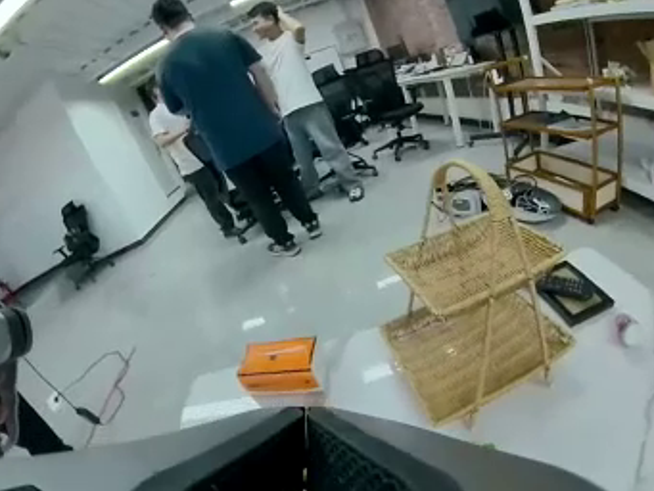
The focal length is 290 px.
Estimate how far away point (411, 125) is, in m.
3.556
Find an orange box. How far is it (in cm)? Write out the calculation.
Location: (275, 367)
Opposite edges: (275, 343), (281, 392)
Apparent span = √((281 - 275)² + (392 - 343)²) = 49 px
True span ≈ 9.3 cm
Distance from the camera = focal length × true span / apparent span = 290 × 9.3 / 49 = 55.0 cm
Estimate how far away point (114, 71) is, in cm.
321.9
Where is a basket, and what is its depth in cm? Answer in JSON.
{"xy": [484, 257], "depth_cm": 37.5}
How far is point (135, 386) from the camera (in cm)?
138.4
